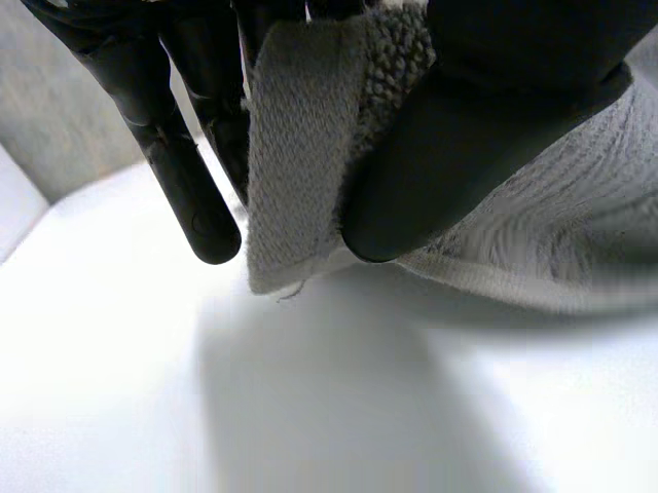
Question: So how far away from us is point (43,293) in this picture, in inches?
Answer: 13.0 inches.

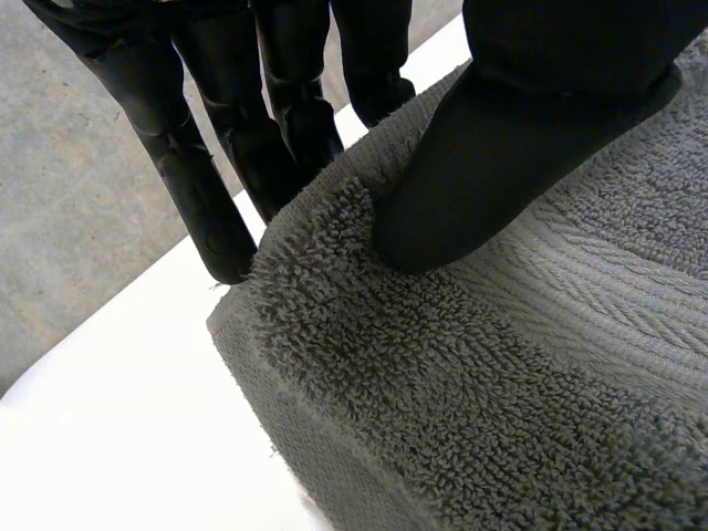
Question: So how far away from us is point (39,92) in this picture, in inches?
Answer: 17.6 inches.

